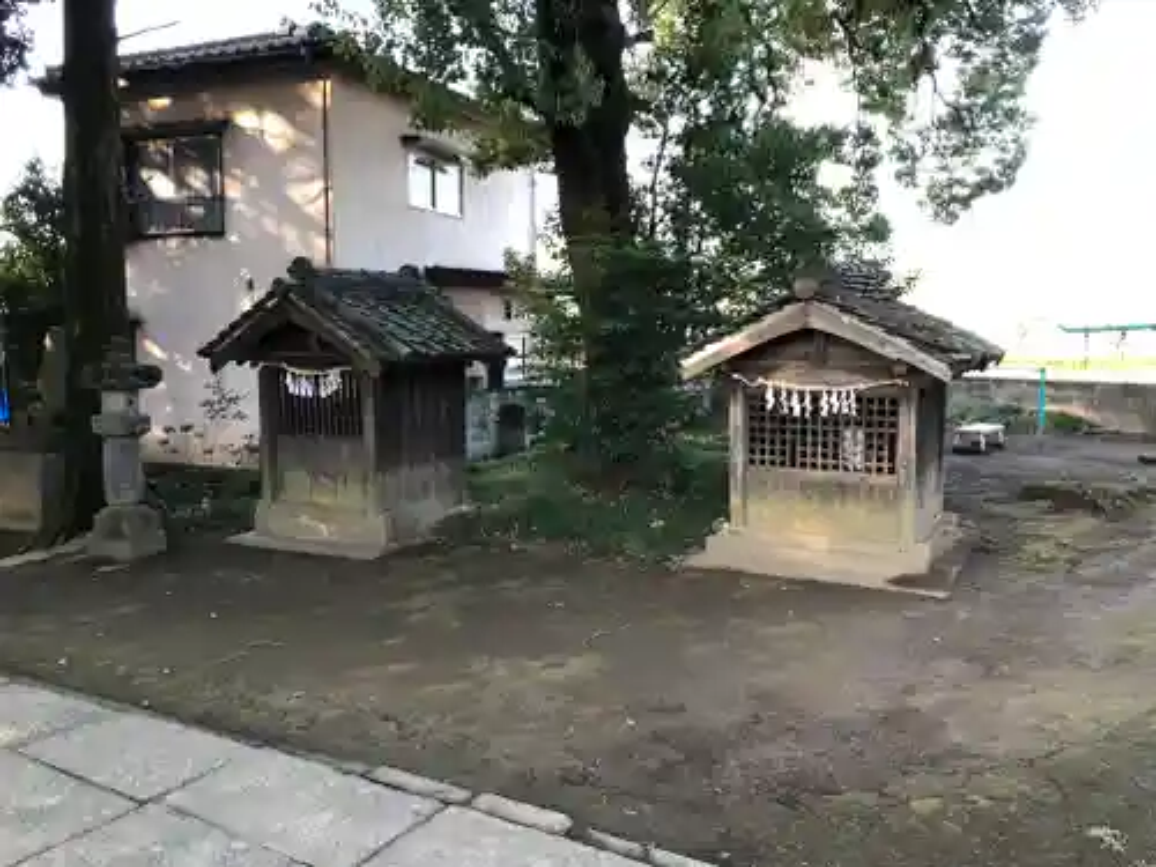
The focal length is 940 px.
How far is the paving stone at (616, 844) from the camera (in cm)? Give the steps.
Opposite edges: (585, 835), (646, 854)
Actual size ≈ 31.2 cm
Size in pixels = √((646 - 585)² + (854 - 835)²) = 64 px
Depth = focal length · actual size / size in pixels = 940 · 31.2 / 64 = 458.2 cm
